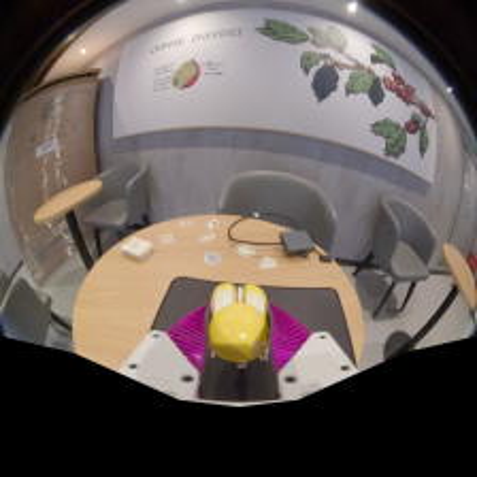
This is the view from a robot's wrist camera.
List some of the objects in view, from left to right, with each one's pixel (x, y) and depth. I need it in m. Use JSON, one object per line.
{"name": "round wooden table", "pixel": [118, 301], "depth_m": 0.260}
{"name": "gray chair", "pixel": [120, 205], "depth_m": 1.396}
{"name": "white small box", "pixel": [137, 248], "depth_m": 0.358}
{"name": "sticker", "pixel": [167, 239], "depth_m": 0.421}
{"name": "sticker", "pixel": [205, 237], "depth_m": 0.438}
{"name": "sticker", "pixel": [211, 258], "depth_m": 0.376}
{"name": "gray chair", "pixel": [248, 192], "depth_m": 1.077}
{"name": "sticker", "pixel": [248, 250], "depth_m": 0.406}
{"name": "sticker", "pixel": [269, 262], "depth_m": 0.372}
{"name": "black external drive", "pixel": [297, 241], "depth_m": 0.389}
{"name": "black mouse pad", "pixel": [318, 309], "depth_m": 0.272}

